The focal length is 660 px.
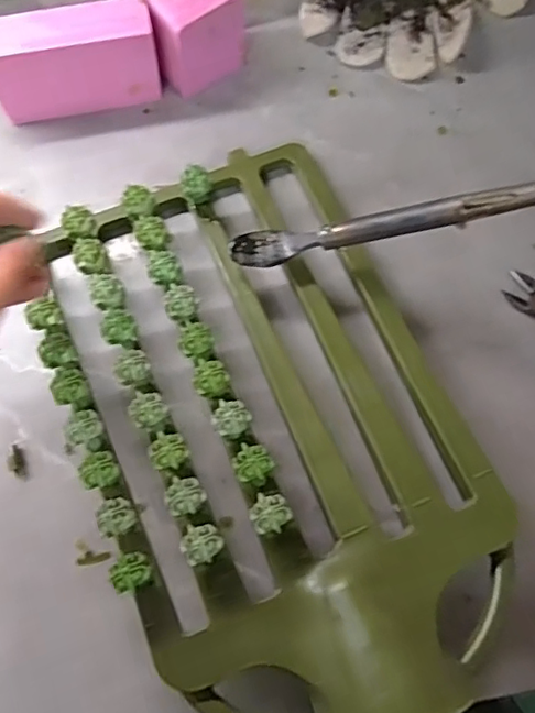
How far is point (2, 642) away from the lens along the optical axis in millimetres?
362

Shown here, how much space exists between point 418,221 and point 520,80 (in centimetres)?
21.2

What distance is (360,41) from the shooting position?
0.480 meters

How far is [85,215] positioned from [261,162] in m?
0.125

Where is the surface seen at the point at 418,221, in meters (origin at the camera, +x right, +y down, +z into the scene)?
(0.080, -0.072, 0.349)

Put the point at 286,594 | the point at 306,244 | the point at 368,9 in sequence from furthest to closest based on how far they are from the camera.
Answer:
the point at 368,9 > the point at 306,244 > the point at 286,594

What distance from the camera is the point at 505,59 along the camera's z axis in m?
0.489

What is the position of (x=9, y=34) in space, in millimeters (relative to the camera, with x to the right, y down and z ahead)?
(-159, -199, 387)

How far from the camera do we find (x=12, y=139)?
44.7 centimetres

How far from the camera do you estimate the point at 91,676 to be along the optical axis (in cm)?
36.1

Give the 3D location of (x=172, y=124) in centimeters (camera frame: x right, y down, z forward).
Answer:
(-6.8, -16.6, 45.7)

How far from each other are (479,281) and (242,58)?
233 mm

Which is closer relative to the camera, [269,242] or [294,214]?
[269,242]

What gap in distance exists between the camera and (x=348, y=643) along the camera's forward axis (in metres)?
0.324

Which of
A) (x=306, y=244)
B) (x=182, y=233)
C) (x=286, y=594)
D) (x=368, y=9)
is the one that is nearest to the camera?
(x=286, y=594)

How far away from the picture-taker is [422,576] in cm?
33.6

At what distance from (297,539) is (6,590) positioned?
166 millimetres

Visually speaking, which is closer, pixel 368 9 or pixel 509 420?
pixel 509 420

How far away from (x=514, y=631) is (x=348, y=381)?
0.558 ft

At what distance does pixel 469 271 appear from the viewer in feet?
1.415

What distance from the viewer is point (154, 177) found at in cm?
44.3

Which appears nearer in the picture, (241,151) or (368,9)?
(241,151)

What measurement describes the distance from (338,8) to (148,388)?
12.77 inches
